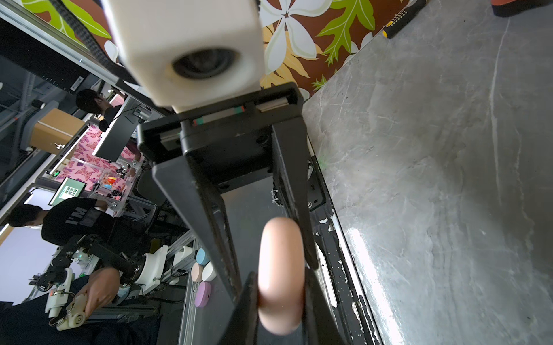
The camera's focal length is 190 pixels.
- depth to pixel 91,62 (meters): 0.50
- pixel 390,318 distance to camera (meters): 0.27
- shallower of pixel 388,285 and pixel 467,237: pixel 467,237
- lens-to-pixel 402,63 distance (meters): 0.42
